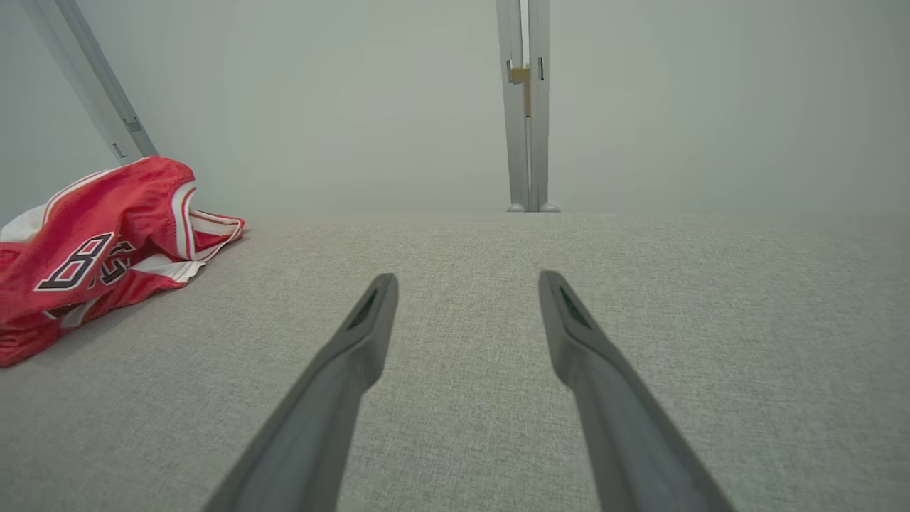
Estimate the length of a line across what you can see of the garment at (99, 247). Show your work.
Physical size ≈ 13.3 cm
Endpoints: (71, 184), (126, 304)
Apparent size = √((126 − 71)² + (304 − 184)²) = 132 px
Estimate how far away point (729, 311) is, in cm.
23.2
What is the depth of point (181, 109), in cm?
83.5
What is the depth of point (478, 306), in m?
0.268
